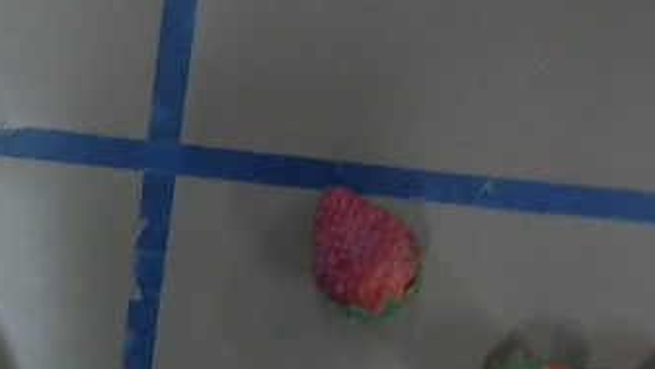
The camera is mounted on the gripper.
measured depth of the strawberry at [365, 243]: 25.7 cm
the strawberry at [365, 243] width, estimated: 3.3 cm
